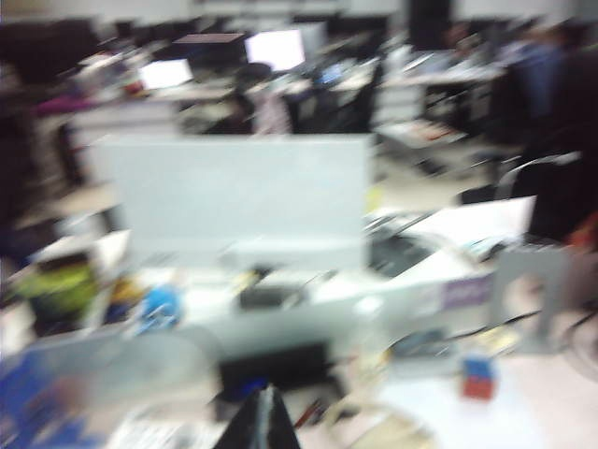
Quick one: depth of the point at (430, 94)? It's about 4249 mm away.
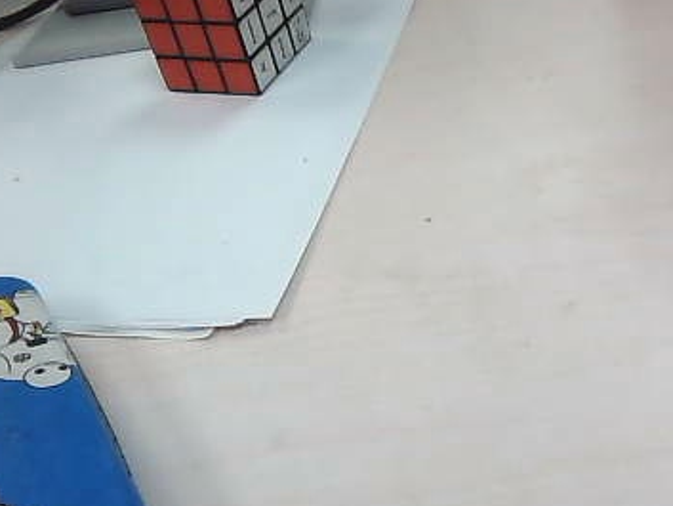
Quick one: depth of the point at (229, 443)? It's about 261 mm away.
